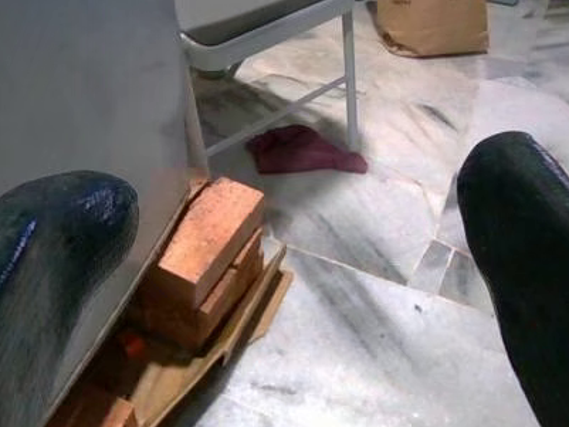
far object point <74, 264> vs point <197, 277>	point <197, 277>
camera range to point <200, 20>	860 millimeters
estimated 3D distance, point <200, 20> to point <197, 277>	396 millimeters
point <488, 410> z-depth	871 millimeters
